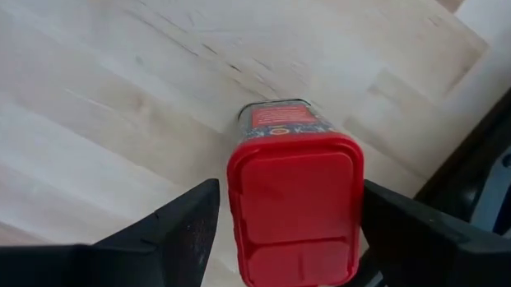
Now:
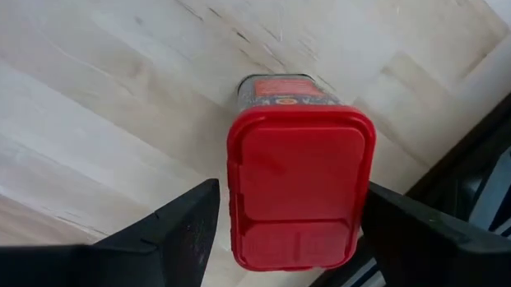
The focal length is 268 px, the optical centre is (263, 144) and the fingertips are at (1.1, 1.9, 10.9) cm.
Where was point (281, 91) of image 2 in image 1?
[276, 120]
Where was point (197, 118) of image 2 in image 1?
[199, 146]
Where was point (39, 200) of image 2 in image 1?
[51, 231]
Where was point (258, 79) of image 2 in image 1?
[256, 108]
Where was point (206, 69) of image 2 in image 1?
[205, 100]
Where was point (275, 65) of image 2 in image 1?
[267, 91]
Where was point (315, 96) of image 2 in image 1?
[307, 123]
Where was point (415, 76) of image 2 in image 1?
[401, 92]
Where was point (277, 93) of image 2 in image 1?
[272, 123]
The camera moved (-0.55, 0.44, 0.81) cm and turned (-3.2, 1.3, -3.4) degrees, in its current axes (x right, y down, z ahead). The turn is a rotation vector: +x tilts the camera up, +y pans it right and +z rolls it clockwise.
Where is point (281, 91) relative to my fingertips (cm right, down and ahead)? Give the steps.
In image 1: (276, 120)
Lens distortion: small
Corrected for the turn = (276, 120) rotated by (3.2, -1.3, 3.4) degrees = (272, 105)
Parallax in y = 105 - 91 = 14 px
Pixels from centre = 105 - 144 = -39 px
Depth = (focal length * move down - pixels from centre * move ahead) / parallax = (268 * 0.44 - (-39) * 0.81) / 14 = (117.92 - (-31.59)) / 14 = 149.51 / 14 = 10.7 cm
Right of the camera = (x - centre x) * depth / focal length = (281 - 263) * 10.7 / 268 = 0.7 cm
Down from the camera = (y - centre y) * depth / focal length = (91 - 144) * 10.7 / 268 = -2.1 cm
From the fingertips = (right, down, depth) - fingertips = (0.7, -2.1, 10.7) - (1.1, 1.9, 10.9) = (-0.4, -4.0, -0.2) cm
If I closed now, would that point be between the fingertips? no
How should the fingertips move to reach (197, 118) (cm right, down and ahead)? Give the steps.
In image 1: (199, 146)
Lens distortion: small
Corrected for the turn = (199, 146) rotated by (3.2, -1.3, 3.4) degrees = (193, 127)
Parallax in y = 127 - 118 = 9 px, too small to triangulate
Estimated depth ≈ 16.3 cm
Right of the camera = (x - centre x) * depth / focal length = (197 - 263) * 16.3 / 268 = -4.0 cm
Down from the camera = (y - centre y) * depth / focal length = (118 - 144) * 16.3 / 268 = -1.6 cm
From the fingertips = (right, down, depth) - fingertips = (-4.0, -1.6, 16.3) - (1.1, 1.9, 10.9) = (-5.1, -3.5, 5.4) cm
If I closed now, would that point be between the fingertips? no
